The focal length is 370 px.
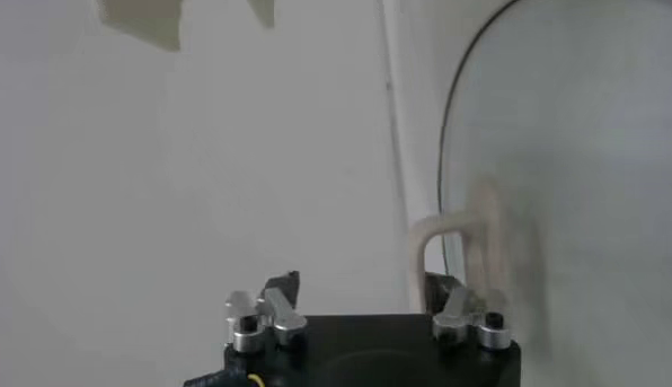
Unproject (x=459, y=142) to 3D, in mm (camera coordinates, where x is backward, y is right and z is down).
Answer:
(-284, 95, -39)

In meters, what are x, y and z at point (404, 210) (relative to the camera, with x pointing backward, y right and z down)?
(-0.520, 0.096, 0.024)

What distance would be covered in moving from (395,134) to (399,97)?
0.06 m

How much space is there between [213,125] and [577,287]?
17.08 inches

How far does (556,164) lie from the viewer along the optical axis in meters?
0.17

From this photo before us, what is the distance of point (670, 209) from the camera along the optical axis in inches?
4.56

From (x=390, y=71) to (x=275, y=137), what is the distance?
0.17 m

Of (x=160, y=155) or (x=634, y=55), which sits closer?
(x=634, y=55)

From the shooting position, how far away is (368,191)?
1.674 ft

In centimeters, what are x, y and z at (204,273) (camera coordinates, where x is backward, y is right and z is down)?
(-51.6, -18.2, 11.1)

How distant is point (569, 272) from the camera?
0.559 ft

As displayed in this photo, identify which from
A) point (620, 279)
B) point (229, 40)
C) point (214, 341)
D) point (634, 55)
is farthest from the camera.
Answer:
point (214, 341)

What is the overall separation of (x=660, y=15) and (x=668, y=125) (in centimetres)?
3.3

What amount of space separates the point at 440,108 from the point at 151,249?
41.7cm

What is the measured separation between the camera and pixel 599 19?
0.13 m

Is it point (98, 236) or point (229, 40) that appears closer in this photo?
point (229, 40)

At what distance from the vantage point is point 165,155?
48.4cm

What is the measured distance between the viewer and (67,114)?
0.47 metres

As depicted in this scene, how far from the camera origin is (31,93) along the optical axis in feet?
1.50

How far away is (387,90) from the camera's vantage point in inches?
19.20

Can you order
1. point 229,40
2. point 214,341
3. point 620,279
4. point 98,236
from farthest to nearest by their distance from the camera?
1. point 214,341
2. point 98,236
3. point 229,40
4. point 620,279

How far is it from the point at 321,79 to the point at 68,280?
1.439 ft

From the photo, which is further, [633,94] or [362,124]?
[362,124]
